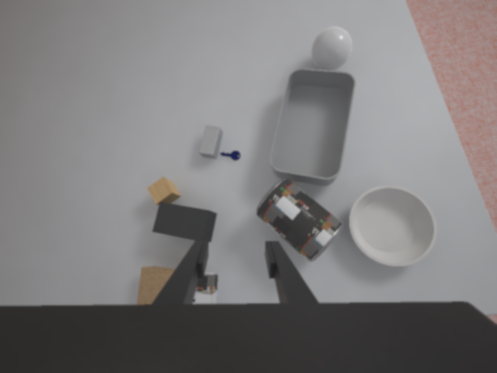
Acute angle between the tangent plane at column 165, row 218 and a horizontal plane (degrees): 0
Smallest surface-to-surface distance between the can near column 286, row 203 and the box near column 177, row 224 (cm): 7.6
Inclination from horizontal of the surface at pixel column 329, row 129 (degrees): 0
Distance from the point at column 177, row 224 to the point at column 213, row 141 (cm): 15.8
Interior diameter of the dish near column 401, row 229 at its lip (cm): 10.7
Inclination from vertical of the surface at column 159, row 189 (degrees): 90
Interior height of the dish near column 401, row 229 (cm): 2.4
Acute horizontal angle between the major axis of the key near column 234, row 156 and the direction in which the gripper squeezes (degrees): 21
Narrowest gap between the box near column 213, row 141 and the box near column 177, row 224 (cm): 9.8
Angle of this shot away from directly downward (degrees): 17
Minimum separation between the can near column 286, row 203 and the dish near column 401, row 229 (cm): 1.3
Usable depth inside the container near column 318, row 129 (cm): 4.3
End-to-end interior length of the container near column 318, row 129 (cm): 17.9
